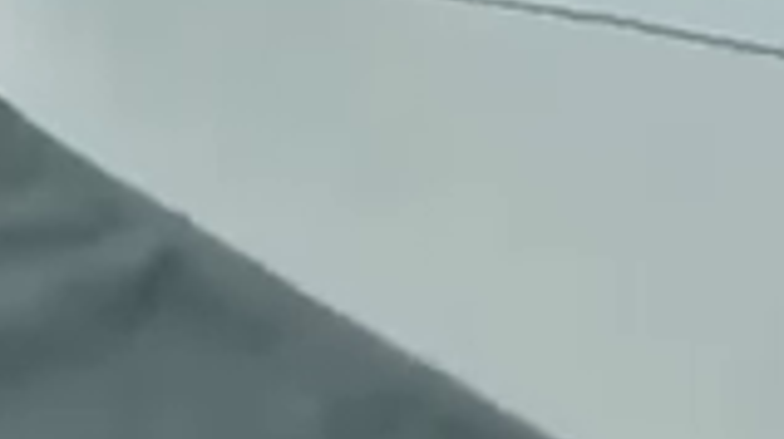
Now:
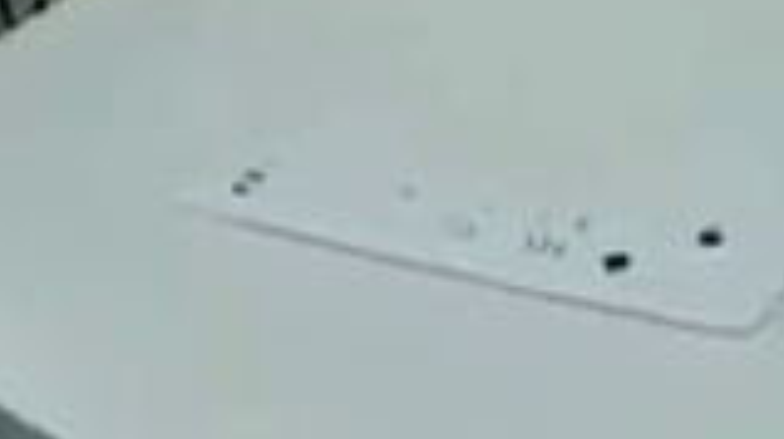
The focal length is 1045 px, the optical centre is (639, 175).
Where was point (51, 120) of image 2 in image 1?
out of view
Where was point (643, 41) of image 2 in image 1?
out of view
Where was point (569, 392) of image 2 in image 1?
out of view
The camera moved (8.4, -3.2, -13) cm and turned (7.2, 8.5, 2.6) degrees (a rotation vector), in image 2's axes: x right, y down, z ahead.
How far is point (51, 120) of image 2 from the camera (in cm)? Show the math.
Same point in image 1: out of view, so can't triangulate
Depth by eye ≈ 58.1 cm
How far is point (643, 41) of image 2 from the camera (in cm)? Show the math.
Same point in image 1: out of view, so can't triangulate
Depth by eye ≈ 51.5 cm
